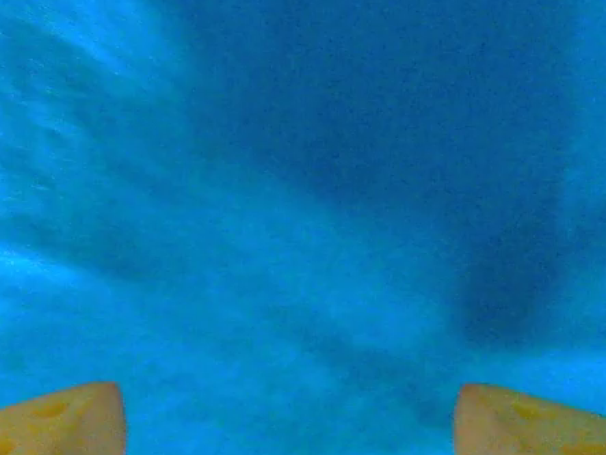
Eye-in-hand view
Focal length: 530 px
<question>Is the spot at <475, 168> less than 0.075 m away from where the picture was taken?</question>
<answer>no</answer>
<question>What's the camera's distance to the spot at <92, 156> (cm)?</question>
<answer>10.4</answer>
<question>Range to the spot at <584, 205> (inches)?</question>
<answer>3.9</answer>
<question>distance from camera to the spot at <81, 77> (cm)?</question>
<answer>9.9</answer>
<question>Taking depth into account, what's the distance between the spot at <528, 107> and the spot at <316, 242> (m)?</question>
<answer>0.045</answer>
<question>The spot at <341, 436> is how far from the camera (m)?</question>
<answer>0.120</answer>
